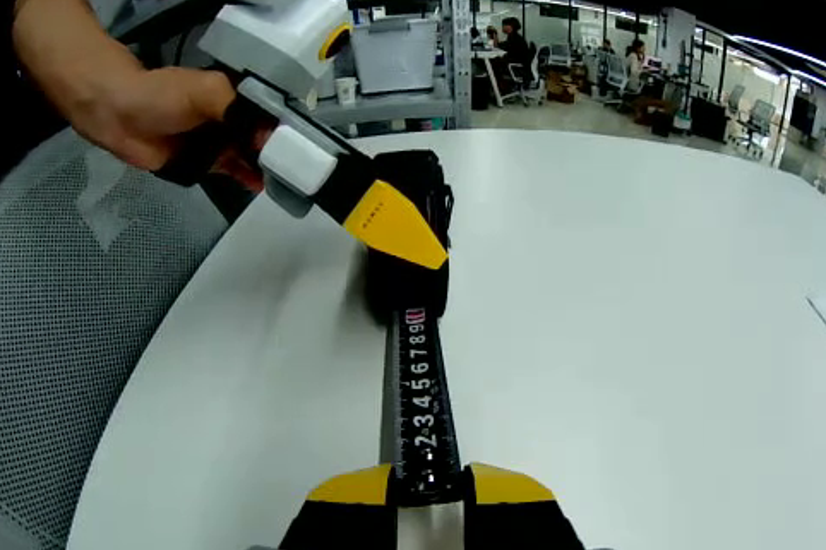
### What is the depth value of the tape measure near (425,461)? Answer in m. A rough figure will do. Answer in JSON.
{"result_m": 0.12}

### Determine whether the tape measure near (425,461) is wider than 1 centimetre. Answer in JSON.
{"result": true}

